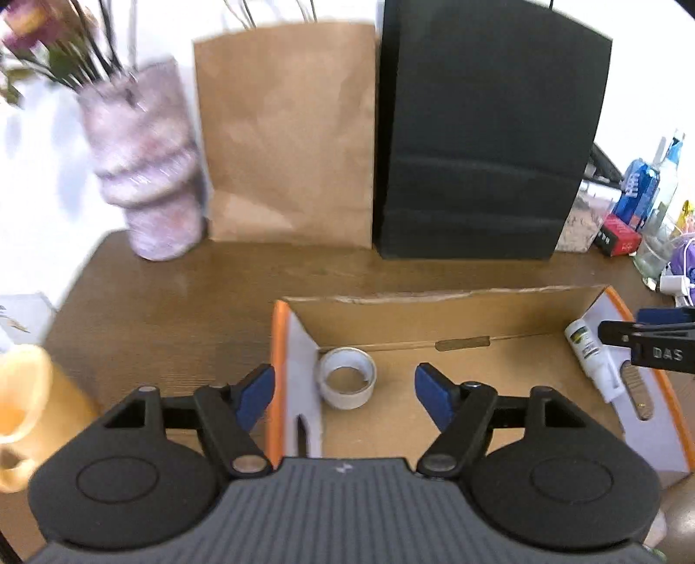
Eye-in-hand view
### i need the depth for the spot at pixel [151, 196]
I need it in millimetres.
about 302 millimetres

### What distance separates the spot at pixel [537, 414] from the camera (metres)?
about 0.076 metres

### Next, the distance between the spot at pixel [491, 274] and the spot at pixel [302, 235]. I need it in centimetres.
about 23.8 centimetres

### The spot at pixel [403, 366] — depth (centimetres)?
about 27.7 centimetres

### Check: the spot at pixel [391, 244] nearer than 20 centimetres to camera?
nope

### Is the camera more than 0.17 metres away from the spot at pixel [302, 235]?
yep

